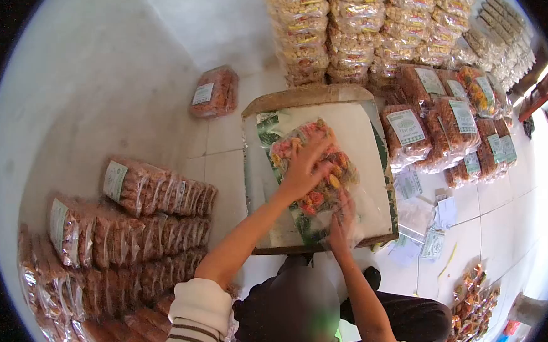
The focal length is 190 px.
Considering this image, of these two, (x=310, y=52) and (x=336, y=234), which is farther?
(x=310, y=52)

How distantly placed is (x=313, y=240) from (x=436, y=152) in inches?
17.64

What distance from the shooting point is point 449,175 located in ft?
1.718

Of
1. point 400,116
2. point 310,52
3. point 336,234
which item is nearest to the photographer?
point 336,234

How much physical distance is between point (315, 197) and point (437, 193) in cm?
54.2

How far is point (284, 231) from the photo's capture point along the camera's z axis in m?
0.465

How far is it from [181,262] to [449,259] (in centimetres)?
99.2

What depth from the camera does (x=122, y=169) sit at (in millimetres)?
368

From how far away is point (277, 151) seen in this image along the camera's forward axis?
469mm

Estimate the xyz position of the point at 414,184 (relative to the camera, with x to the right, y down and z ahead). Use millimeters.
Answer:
(511, 46, 564)

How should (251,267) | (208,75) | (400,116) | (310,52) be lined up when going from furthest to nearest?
(208,75) > (251,267) > (310,52) > (400,116)

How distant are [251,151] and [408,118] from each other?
0.467 metres

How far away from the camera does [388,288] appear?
49.8 cm

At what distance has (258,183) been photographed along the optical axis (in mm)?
498

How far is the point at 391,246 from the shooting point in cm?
53.0

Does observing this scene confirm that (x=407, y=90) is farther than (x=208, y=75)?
No

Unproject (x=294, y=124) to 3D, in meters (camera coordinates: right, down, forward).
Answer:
(0.057, -0.129, 0.521)

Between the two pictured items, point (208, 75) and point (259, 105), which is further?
point (208, 75)

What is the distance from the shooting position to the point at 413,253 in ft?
1.649

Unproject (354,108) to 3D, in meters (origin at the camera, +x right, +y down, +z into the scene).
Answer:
(0.224, -0.177, 0.488)

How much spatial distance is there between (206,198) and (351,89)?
58.8 cm

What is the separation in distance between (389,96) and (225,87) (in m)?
0.672

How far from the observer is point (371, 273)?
0.501 m
